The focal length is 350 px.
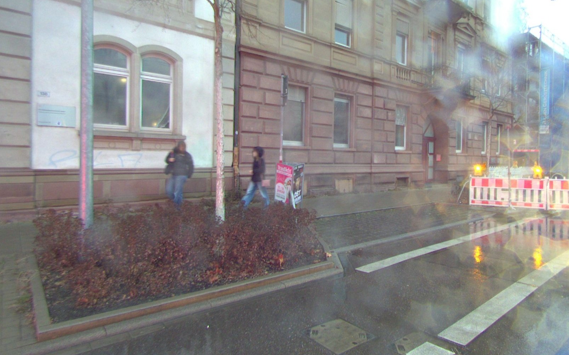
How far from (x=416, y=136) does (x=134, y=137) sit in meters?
11.8

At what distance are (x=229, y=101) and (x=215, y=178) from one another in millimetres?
2124

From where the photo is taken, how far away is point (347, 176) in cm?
1294

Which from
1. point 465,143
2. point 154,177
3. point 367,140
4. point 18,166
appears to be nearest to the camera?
point 18,166

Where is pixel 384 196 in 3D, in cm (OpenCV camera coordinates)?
(348, 65, 1204)

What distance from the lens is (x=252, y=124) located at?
10326mm

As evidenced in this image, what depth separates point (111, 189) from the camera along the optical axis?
27.2 ft

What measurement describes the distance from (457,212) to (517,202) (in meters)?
2.51

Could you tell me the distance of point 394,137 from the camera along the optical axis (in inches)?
568

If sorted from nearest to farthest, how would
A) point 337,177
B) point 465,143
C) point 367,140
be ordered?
point 337,177 < point 367,140 < point 465,143

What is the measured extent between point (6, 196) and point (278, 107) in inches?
271

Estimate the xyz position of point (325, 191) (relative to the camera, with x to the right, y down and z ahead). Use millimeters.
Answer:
(1441, 454, 12126)

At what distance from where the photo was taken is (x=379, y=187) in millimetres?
13830

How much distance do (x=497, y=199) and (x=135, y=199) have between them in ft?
35.0

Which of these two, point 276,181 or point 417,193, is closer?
point 276,181

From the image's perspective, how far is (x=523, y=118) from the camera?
77.5ft

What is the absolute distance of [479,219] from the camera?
11.2 metres

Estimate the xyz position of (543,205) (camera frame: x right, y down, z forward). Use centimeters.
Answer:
(800, 83, 1050)

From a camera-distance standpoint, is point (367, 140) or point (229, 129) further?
point (367, 140)

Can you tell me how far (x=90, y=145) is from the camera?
7.98m

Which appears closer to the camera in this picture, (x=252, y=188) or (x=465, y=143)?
(x=252, y=188)

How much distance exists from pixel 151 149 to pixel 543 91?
2377 centimetres

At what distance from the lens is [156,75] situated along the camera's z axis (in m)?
8.91
